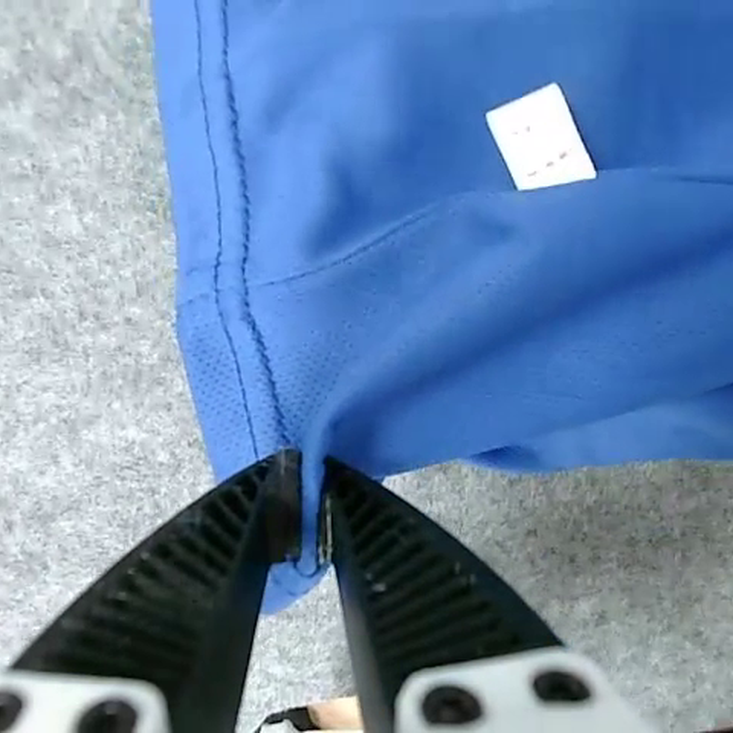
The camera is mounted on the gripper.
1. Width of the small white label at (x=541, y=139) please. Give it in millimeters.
17
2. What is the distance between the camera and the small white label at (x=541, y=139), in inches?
6.3
